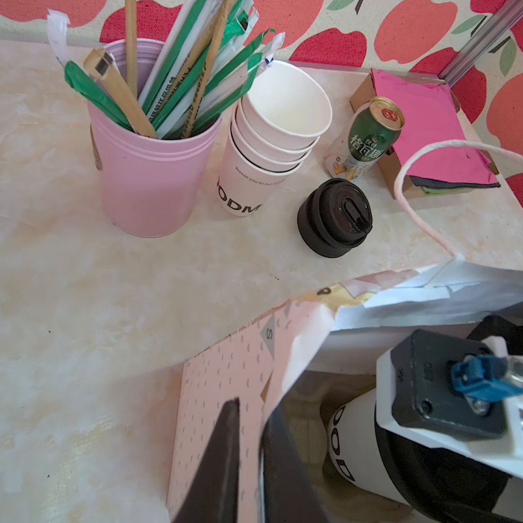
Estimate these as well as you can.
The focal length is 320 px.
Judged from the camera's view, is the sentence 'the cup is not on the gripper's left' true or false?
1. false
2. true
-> 2
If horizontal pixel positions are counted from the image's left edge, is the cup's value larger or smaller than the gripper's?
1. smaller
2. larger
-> 2
